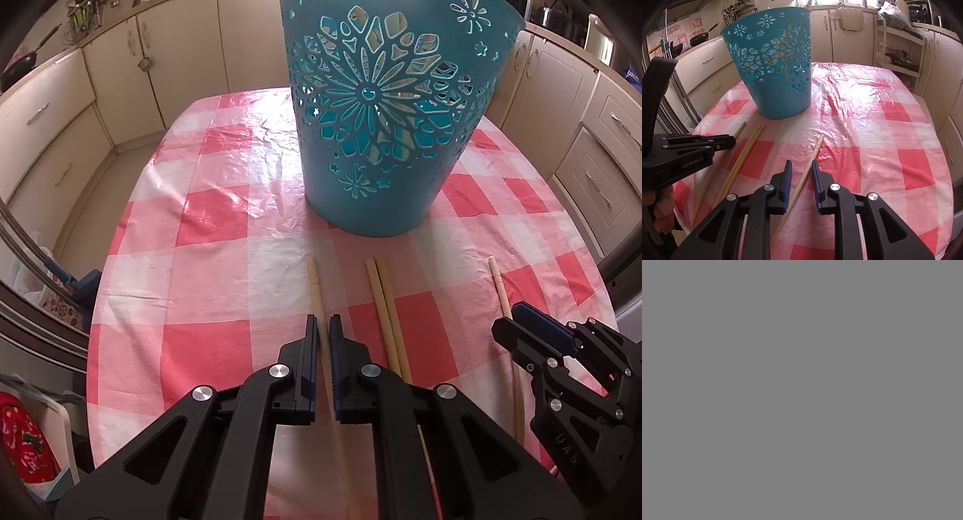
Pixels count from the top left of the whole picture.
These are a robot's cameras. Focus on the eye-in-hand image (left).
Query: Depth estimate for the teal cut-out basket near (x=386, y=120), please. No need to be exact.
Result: 9 centimeters
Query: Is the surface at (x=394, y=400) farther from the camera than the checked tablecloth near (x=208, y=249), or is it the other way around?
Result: The checked tablecloth near (x=208, y=249)
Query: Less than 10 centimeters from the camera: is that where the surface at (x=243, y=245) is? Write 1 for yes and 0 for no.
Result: 0
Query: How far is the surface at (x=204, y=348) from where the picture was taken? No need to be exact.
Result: 12 centimeters
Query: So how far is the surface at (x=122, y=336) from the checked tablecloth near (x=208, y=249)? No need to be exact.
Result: 8 centimeters
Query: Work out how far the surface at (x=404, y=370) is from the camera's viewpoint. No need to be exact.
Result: 11 centimeters
